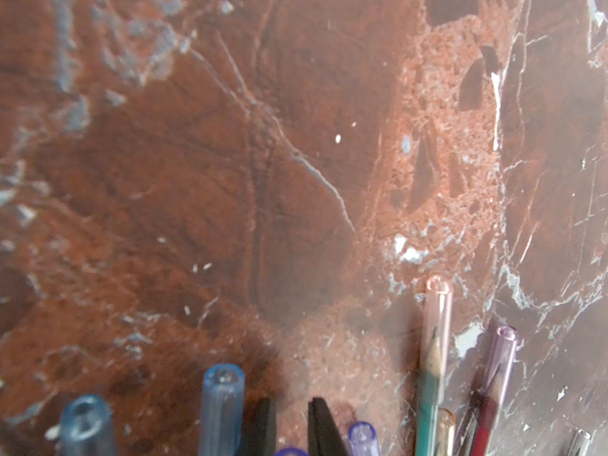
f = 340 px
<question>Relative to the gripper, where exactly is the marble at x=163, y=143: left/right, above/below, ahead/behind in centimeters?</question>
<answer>2.6 cm to the left; 7.1 cm up; 0.5 cm forward</answer>
